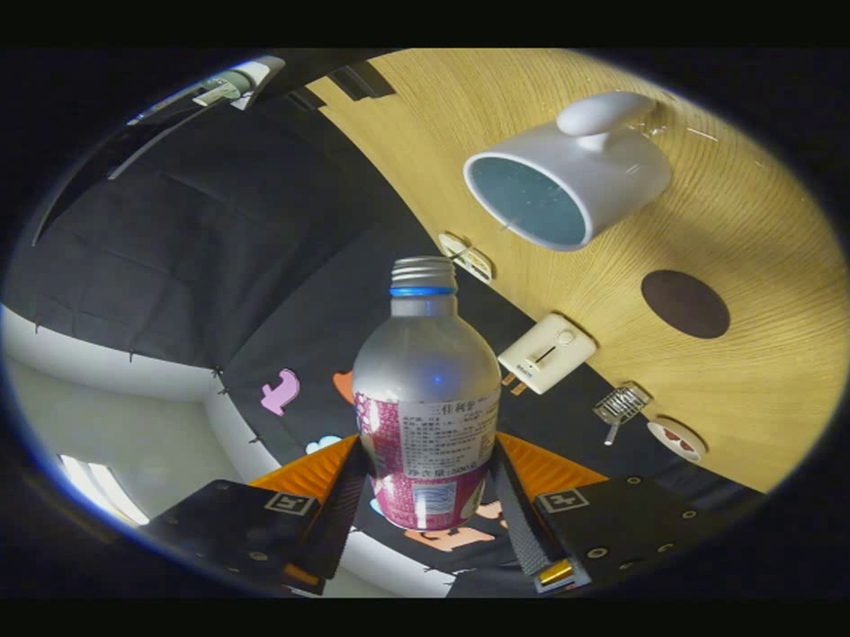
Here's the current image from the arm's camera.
Left/right direction to push the white switch box at pixel [556, 347] to the silver bottle: left.
toward the white switch box at pixel [556, 347], the camera-relative depth direction for the white cup: farther
Vertical direction of the silver bottle from the white cup in the frame: down
Horizontal move in the image needed to bring the silver bottle to the white cup: right.
toward the silver bottle, the camera-relative depth direction for the white switch box at pixel [556, 347]: closer
The white switch box at pixel [556, 347] is the target; the vertical direction the white cup needs to travel in the image is down.
